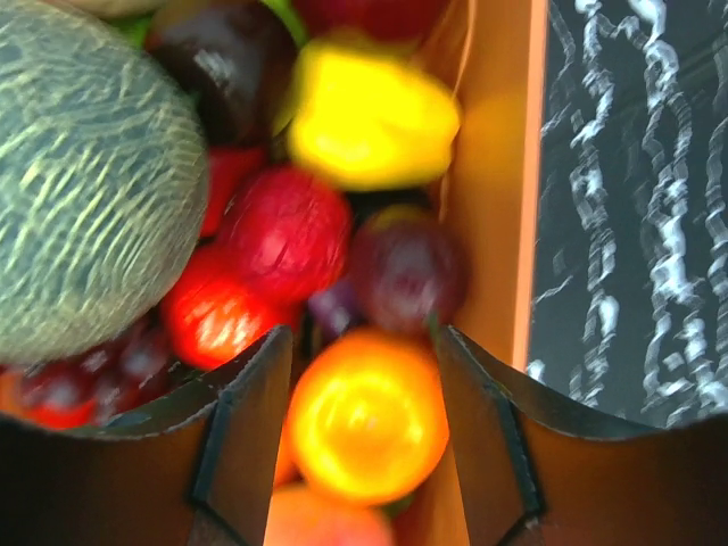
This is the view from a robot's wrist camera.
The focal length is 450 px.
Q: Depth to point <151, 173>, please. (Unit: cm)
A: 13.5
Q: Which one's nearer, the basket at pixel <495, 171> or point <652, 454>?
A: point <652, 454>
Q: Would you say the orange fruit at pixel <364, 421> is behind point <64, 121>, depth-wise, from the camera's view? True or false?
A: True.
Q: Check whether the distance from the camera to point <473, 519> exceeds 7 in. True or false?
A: False.
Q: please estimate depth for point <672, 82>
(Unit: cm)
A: 33.8
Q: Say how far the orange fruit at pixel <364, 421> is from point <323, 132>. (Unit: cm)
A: 13.7
